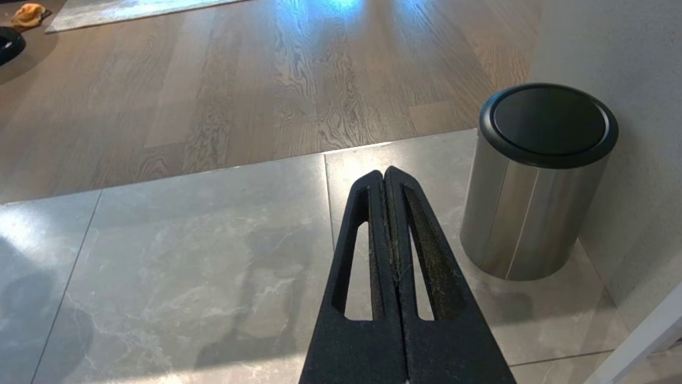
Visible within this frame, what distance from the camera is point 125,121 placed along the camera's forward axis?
127.8 centimetres

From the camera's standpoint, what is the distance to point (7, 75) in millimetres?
1561

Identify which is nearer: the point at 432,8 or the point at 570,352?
the point at 570,352

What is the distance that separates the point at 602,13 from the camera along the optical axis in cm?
65.8

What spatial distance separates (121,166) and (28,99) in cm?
58.2

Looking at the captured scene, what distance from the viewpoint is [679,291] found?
396 mm

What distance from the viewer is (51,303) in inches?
35.12

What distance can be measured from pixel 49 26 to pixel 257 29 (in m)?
0.939

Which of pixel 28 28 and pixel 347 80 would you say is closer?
pixel 347 80

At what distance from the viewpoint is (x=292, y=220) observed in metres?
0.954

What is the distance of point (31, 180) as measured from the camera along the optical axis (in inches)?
45.51

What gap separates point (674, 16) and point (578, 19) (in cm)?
21.1

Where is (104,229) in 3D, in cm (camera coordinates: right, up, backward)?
(-55.3, -9.0, -101.0)

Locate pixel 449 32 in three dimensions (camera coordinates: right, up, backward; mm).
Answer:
(349, 508, -1375)

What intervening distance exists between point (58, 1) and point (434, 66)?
5.734ft

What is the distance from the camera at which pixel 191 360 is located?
77.6cm

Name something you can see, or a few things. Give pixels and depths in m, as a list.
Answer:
- steel bin [539, 186]: 0.623 m

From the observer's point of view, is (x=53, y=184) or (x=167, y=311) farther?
(x=53, y=184)
